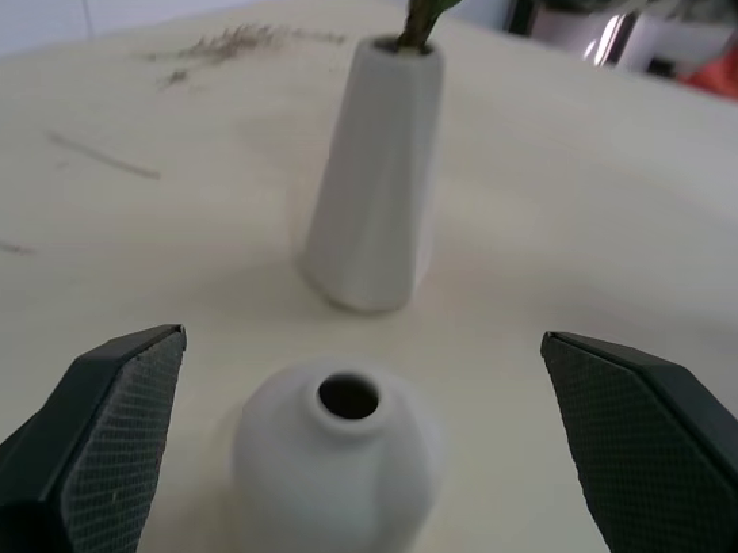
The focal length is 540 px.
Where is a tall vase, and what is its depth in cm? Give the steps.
Position in the image: (366, 255)
Opposite edges: (352, 309), (418, 53)
Size in pixels = √((418 − 352)² + (309 − 53)²) = 264 px
Actual size ≈ 13.4 cm
Distance = focal length × actual size / size in pixels = 540 × 13.4 / 264 = 27.4 cm
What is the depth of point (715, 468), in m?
0.060
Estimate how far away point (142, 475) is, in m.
0.079
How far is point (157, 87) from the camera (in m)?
0.519
